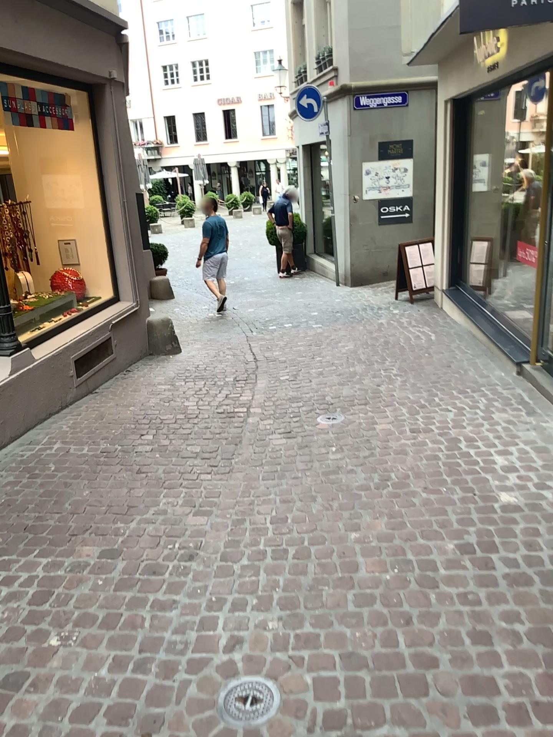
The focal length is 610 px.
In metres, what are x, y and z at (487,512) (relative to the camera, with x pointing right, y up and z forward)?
(1.04, -0.75, 3.02)

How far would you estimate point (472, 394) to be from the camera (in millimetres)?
4723

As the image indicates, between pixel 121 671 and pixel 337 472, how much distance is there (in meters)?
1.80

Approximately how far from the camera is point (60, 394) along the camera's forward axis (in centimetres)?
485

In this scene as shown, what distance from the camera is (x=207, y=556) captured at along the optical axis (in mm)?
2828

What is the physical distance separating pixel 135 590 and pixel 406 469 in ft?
5.63

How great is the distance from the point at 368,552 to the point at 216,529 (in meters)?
0.78

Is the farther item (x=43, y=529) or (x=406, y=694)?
(x=43, y=529)

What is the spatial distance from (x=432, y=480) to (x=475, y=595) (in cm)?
104

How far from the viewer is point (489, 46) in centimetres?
310

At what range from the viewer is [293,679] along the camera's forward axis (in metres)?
2.05

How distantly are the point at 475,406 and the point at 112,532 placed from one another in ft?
9.00

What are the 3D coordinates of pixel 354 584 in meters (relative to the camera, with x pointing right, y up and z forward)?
(0.33, -0.92, 2.53)

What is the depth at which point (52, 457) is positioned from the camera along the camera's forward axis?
13.2ft

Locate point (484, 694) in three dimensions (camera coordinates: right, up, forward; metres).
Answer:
(0.66, -1.05, 1.93)

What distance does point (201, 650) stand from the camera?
222 cm

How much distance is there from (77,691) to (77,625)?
0.35 m

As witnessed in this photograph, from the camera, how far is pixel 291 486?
3498 millimetres

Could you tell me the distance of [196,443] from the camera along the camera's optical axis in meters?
4.23
